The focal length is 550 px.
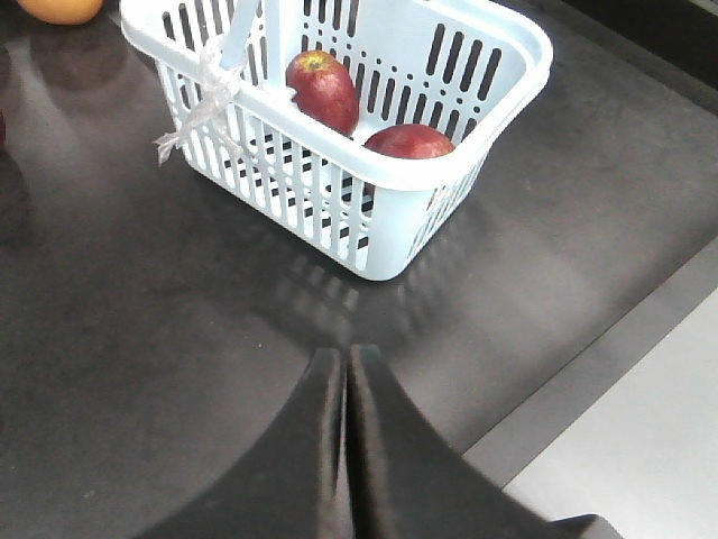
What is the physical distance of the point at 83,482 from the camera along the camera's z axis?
13.36 inches

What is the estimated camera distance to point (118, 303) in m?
0.413

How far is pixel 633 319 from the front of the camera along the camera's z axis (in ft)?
1.377

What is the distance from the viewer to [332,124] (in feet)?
1.582

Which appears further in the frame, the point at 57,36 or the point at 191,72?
the point at 57,36

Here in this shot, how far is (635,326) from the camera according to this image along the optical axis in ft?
1.361

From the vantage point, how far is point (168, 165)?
1.631 ft

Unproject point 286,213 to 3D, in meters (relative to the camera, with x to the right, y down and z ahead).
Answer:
(-0.040, -0.028, 0.429)

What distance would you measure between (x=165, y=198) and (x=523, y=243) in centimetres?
30.4

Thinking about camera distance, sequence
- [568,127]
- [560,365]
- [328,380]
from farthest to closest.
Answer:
[568,127] > [560,365] > [328,380]

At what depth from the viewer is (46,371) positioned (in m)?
0.380

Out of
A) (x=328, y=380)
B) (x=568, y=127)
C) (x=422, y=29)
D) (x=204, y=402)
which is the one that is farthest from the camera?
(x=568, y=127)

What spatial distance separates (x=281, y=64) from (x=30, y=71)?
1.225 ft

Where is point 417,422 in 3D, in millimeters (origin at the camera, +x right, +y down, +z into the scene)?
(12, 27, 87)

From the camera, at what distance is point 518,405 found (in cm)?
38.3

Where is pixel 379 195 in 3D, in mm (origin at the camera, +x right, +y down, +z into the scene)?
(24, -33, 334)

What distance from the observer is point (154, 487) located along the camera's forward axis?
340 millimetres

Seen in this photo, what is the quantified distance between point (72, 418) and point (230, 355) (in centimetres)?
10.4

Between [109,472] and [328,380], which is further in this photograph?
[109,472]

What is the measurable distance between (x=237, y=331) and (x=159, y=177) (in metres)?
0.169

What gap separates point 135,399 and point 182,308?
2.83 inches

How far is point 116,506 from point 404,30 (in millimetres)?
396

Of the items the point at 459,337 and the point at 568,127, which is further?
the point at 568,127
